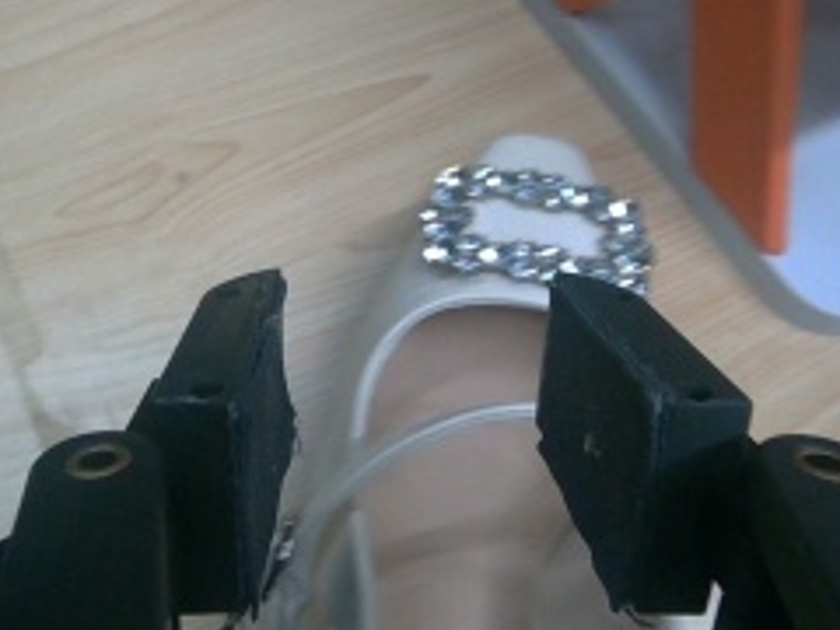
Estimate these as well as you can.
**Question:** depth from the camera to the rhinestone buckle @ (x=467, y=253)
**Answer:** Approx. 18.4 cm

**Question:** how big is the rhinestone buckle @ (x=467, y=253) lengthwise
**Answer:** Approx. 5.7 cm

